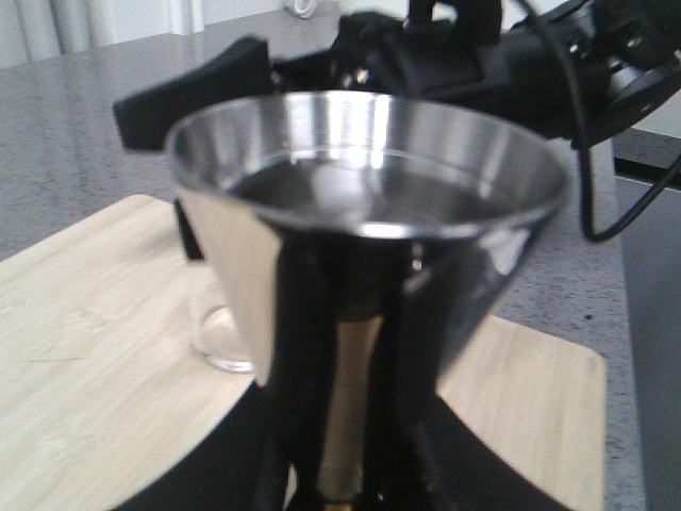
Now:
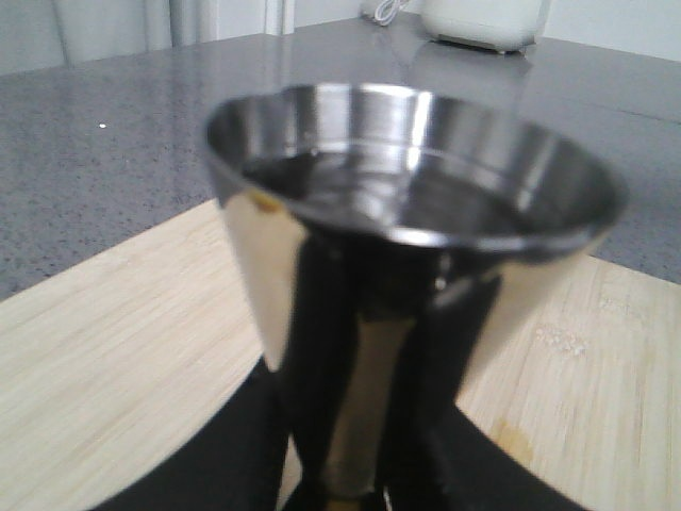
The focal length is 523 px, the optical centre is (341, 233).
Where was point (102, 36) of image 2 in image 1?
out of view
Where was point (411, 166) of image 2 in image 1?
moved
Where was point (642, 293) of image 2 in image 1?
hidden
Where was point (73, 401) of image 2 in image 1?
out of view
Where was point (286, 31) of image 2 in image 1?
[196, 29]
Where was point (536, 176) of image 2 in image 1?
moved
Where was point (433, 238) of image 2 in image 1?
moved
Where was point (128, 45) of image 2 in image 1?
[5, 56]
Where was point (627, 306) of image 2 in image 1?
hidden
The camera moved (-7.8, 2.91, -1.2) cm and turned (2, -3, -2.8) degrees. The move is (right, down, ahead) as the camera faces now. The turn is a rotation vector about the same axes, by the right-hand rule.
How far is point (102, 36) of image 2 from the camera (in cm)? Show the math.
In image 1: out of view, so can't triangulate
Depth by eye ≈ 57.8 cm
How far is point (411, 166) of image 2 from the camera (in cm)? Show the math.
In image 1: it moved, so can't triangulate
Depth by eye ≈ 10.5 cm
